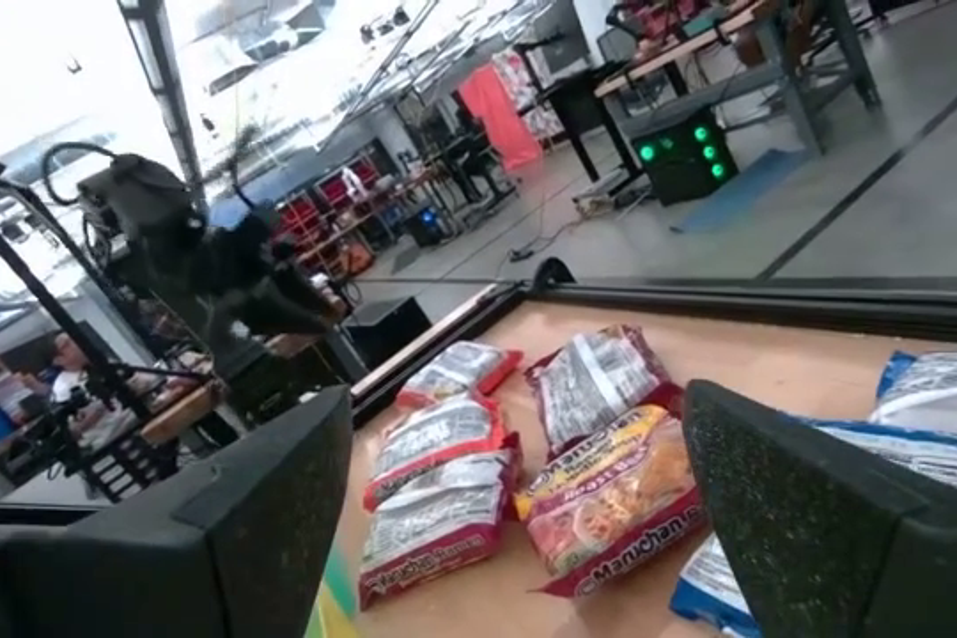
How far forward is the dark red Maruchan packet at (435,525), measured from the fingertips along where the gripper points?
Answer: 8.8 inches
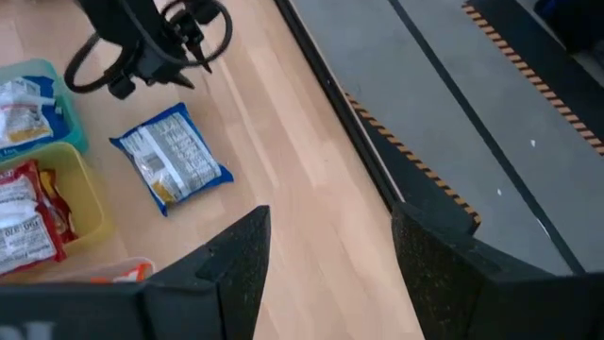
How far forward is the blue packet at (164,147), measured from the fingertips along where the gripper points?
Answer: 12.5 inches
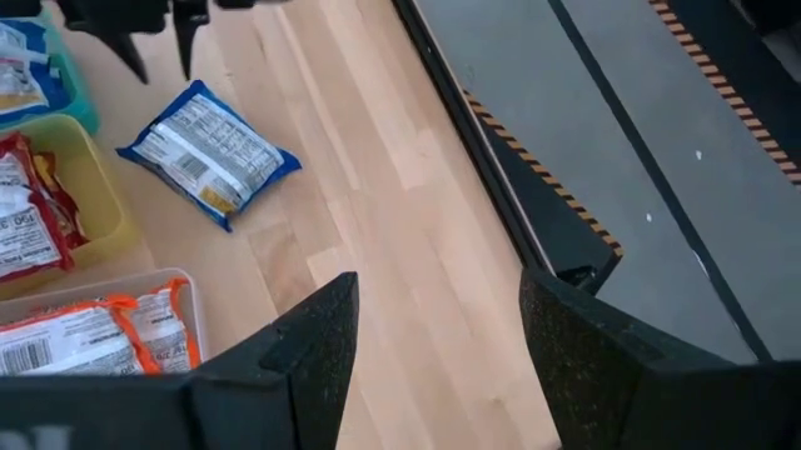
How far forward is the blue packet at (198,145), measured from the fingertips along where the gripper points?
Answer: 12.7 inches
